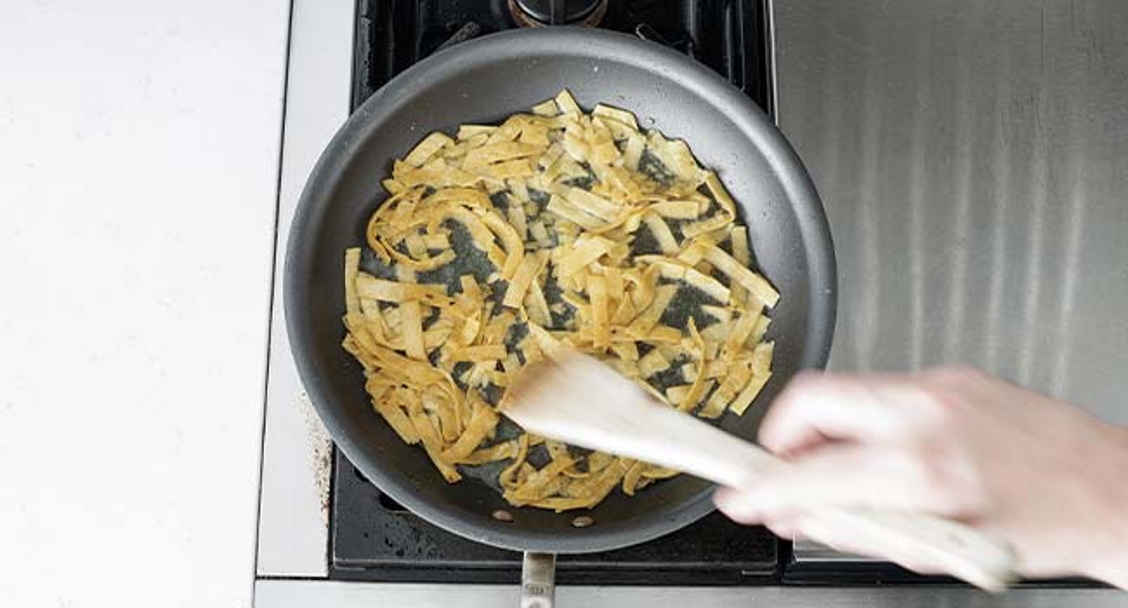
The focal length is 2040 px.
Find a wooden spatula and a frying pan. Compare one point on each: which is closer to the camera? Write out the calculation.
Wooden spatula: pixel (724, 461), depth ≈ 99.8 cm
Frying pan: pixel (488, 101), depth ≈ 127.5 cm
Depths: 99.8 < 127.5
Answer: wooden spatula
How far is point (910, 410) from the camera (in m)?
0.967
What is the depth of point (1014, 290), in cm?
130.9
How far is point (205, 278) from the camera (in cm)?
129.2
